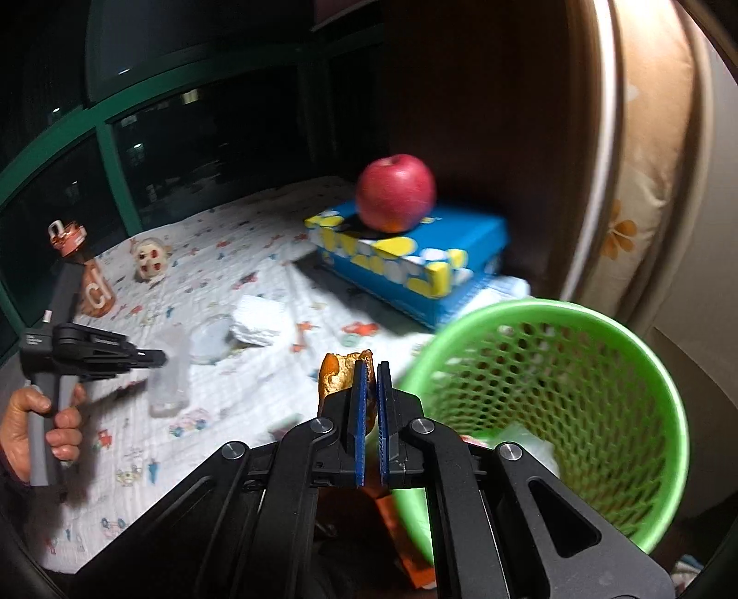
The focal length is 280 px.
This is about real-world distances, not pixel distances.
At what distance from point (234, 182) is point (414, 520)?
0.860 m

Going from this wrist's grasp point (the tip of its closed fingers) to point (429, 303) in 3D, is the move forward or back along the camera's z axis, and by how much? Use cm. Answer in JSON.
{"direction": "forward", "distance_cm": 14.8}

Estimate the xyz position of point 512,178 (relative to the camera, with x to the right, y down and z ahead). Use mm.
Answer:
(167, -142, 286)

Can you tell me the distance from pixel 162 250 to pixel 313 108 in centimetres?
59.1

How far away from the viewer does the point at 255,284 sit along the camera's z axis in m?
0.423

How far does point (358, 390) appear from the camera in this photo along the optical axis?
9.7 cm

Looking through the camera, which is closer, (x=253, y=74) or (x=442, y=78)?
(x=442, y=78)

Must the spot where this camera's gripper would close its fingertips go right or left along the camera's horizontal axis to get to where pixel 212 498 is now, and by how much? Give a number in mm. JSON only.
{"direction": "left", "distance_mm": 39}

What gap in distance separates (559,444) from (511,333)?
204 mm

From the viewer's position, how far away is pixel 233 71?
0.514 m

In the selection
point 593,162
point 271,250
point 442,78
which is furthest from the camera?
point 271,250

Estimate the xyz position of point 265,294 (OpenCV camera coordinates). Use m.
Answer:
(-0.155, -0.005, 0.397)

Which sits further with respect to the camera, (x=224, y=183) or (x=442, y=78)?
(x=224, y=183)

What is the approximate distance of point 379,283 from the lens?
33.0 centimetres

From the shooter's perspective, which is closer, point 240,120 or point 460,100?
point 460,100

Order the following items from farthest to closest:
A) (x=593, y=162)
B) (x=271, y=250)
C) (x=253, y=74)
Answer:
(x=253, y=74)
(x=271, y=250)
(x=593, y=162)

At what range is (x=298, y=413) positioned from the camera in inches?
9.46

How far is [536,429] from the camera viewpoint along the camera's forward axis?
1.057 feet

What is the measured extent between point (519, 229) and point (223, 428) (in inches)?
15.71

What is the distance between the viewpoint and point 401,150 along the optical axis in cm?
41.6

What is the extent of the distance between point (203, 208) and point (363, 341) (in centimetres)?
68.8

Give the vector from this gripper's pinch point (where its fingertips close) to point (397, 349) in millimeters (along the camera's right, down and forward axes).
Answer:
(25, 16, 159)

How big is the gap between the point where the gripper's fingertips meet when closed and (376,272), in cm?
18.6

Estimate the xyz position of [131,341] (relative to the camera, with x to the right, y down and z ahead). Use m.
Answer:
(-0.397, 0.072, 0.341)

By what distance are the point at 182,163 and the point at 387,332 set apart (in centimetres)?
72.4

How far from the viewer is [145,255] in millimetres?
448

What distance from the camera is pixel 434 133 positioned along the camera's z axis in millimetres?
346
